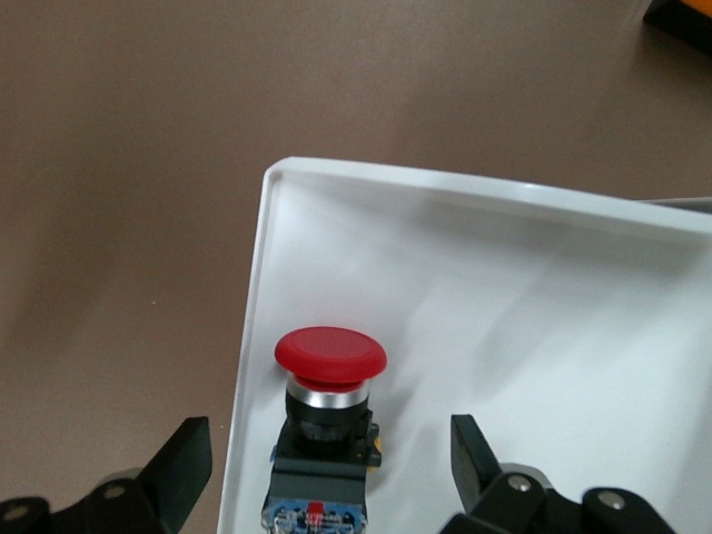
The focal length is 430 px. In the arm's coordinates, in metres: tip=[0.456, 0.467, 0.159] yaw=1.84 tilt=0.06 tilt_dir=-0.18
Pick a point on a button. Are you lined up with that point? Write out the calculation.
Button: pixel (328, 413)
Where the gripper would land: (330, 425)
Offset right in the picture ≈ 0.002 m
Offset up in the picture ≈ 0.015 m
Picture right, in the arm's axes = (cos(yaw), sin(yaw)) = (cos(1.84), sin(1.84)) = (-0.266, 0.964)
Picture up, in the arm's axes = (-sin(yaw), cos(yaw)) = (-0.964, -0.266)
Move = offset right · picture right + offset up · picture up = 0.002 · (-0.266, 0.964) + 0.015 · (-0.964, -0.266) = (-0.015, -0.002) m
New position = tip + move = (0.456, 0.467) + (-0.015, -0.002) = (0.441, 0.465) m
Distance to move = √((-0.015)² + (-0.002)²) = 0.015 m
Lined up (within 0.02 m)? 0.015 < 0.02, so yes
